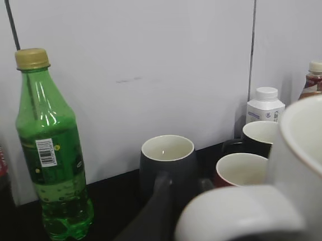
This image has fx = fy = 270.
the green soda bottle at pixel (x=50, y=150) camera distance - 11.7 in
